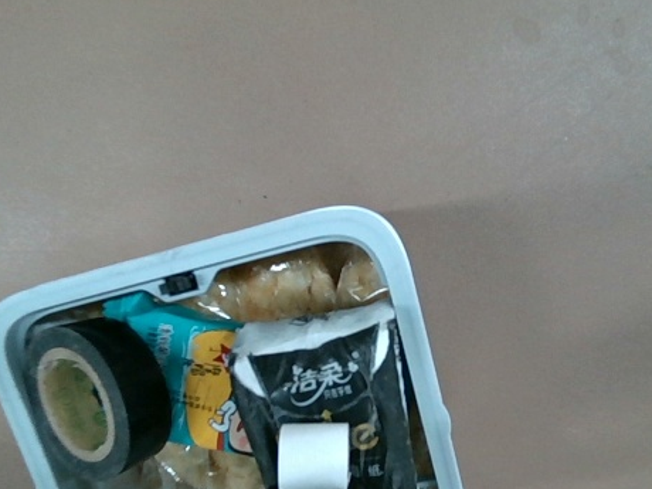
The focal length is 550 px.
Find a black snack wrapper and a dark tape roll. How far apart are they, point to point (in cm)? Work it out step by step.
Black snack wrapper: at (321, 369), depth: about 16.1 cm
Dark tape roll: at (99, 390), depth: about 17.4 cm
Offset across the image: about 7.2 cm
Depth offset = 17.4 - 16.1 = 1.3 cm
Total distance = sqrt(offset across the image^2 + depth offset^2) = sqrt(7.2^2 + 1.3^2) = 7.3 cm
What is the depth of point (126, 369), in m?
0.17
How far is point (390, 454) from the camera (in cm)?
16.7
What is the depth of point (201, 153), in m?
0.28
